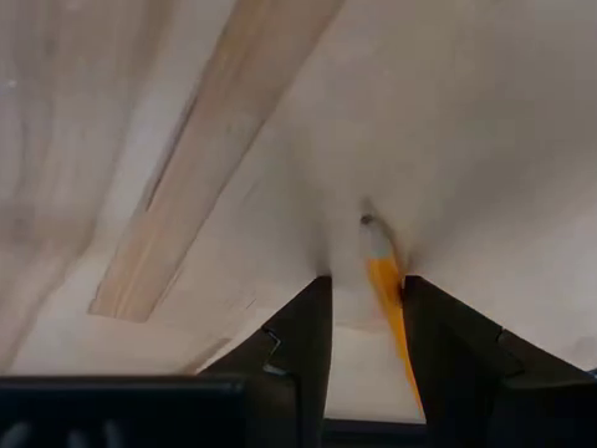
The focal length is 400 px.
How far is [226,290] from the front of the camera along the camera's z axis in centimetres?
11.4

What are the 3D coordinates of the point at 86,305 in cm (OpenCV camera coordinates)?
(-5.8, 2.2, 11.6)

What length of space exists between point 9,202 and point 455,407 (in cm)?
9.2

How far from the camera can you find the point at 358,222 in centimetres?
9.4

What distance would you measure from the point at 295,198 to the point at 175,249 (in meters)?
0.032

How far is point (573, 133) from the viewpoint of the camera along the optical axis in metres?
0.075

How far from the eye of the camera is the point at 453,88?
0.066m

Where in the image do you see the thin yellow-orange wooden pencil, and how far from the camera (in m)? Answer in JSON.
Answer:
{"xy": [384, 293], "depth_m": 0.115}

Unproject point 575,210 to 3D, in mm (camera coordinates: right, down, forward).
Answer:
(70, -3, 95)

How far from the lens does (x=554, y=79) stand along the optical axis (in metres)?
0.065

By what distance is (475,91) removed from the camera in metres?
0.066

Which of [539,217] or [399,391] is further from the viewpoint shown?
[399,391]

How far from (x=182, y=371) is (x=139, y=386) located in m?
0.138

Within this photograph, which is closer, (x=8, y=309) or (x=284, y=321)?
(x=284, y=321)

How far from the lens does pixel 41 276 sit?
0.338 ft

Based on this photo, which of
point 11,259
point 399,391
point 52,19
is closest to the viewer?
point 52,19

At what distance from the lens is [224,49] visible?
59 millimetres

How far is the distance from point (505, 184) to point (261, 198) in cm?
5.4
